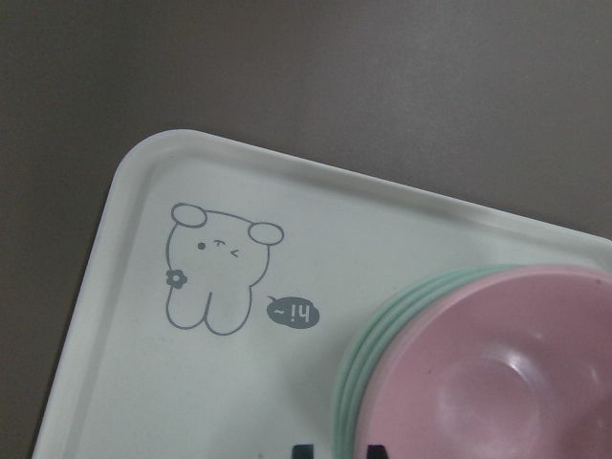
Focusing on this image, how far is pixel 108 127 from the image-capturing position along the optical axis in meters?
0.232

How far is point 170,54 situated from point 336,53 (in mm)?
93

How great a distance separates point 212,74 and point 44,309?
0.149 m

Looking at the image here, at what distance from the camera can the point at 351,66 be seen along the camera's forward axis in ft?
0.854

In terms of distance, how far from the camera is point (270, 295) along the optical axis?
23.4cm

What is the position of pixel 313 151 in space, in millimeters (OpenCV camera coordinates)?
(4, -45, 250)

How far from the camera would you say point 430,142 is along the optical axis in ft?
0.864

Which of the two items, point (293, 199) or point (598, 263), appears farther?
point (598, 263)

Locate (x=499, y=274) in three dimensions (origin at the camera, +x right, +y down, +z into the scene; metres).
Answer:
(0.078, 0.017, 0.180)

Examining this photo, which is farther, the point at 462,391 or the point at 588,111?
the point at 588,111

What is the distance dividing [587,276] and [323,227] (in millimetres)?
124

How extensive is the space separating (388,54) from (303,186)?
9.8 cm

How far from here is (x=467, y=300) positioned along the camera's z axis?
0.189 metres

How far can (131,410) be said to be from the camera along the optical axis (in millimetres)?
216

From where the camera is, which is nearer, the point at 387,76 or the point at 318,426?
the point at 318,426

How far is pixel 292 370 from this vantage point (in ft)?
0.759

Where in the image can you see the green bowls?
(357, 357)

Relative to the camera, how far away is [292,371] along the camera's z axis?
231 mm
